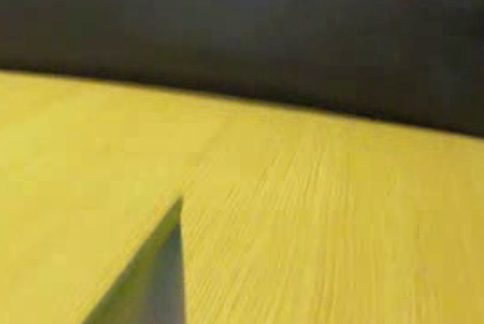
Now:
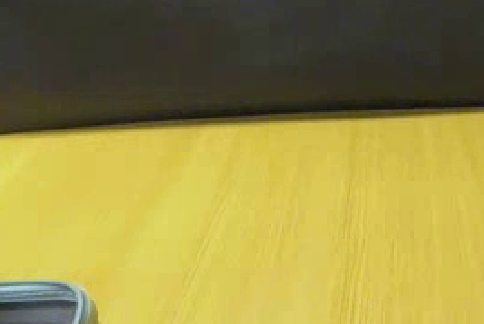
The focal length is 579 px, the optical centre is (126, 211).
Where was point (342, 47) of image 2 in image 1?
[245, 26]
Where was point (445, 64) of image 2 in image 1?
[345, 62]
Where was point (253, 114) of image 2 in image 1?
[145, 80]
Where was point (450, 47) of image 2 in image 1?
[354, 46]
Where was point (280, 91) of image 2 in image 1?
[175, 59]
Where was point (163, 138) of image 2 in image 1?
[50, 82]
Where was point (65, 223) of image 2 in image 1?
out of view
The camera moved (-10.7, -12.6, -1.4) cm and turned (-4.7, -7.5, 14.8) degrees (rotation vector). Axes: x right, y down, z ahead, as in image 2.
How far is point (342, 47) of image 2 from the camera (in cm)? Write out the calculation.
In image 1: (245, 26)
Lens distortion: too large to triangulate
Estimated depth: about 63.6 cm
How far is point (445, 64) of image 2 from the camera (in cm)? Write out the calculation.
In image 1: (345, 62)
Lens distortion: too large to triangulate
Estimated depth: about 60.4 cm
